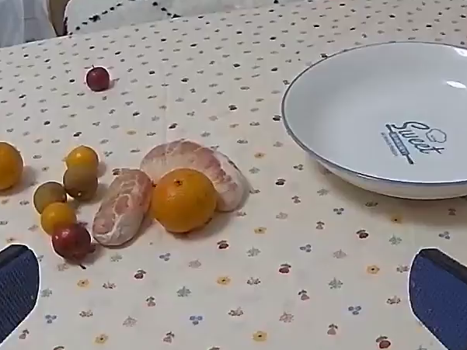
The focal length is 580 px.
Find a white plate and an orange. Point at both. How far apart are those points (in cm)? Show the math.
White plate: at (413, 120), depth ≈ 44.6 cm
Orange: at (185, 197), depth ≈ 36.1 cm
Gap in the image plane ≈ 18.1 cm
Depth gap = 44.6 - 36.1 = 8.5 cm
Straight-line distance = √(gap in the image plane² + depth gap²) = √(18.1² + 8.5²) = 20.0 cm
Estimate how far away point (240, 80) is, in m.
0.55
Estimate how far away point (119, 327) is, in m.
0.31
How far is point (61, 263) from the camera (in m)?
0.36
